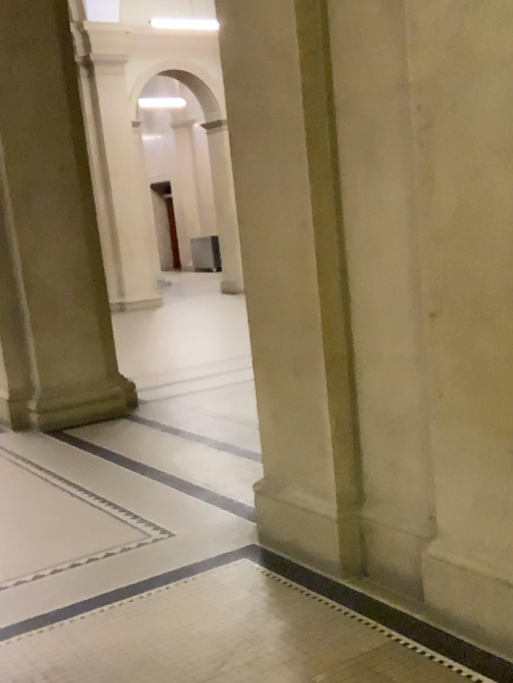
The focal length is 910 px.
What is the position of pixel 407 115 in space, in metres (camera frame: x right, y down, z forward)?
(0.48, -0.71, 2.88)

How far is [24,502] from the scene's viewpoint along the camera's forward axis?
16.1 ft

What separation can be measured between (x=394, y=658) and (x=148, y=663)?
2.65 ft

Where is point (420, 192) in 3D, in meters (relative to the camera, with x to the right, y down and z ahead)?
(0.52, -0.47, 2.88)

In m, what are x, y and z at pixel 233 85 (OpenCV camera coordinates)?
(-0.09, -1.00, 3.63)

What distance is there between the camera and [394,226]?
123 inches

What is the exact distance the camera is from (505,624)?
9.07 ft

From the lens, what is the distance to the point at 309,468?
362cm

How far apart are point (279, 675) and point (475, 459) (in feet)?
3.01

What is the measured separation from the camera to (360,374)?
11.3ft

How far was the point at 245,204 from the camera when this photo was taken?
3.68 metres

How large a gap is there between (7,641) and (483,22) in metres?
2.59

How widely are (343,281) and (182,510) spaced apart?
1.67 metres

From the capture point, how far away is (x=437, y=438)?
2.99 meters

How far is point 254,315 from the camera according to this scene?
147 inches

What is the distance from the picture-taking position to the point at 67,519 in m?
4.56
